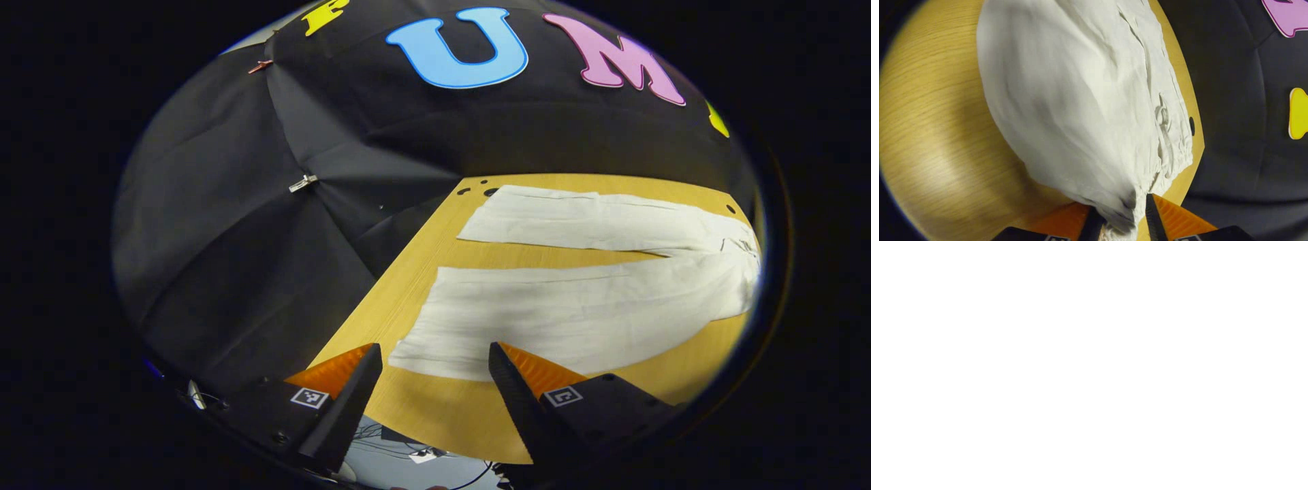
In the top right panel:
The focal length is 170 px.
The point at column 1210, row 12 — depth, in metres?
Depth: 0.275 metres.
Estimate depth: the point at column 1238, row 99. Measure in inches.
12.8 inches or so.
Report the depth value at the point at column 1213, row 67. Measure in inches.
13.9 inches from the camera.
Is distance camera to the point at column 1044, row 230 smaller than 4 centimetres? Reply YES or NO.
NO.
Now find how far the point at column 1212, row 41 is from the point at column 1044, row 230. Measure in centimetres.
53.1 centimetres
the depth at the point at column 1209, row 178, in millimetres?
That's 434 millimetres.
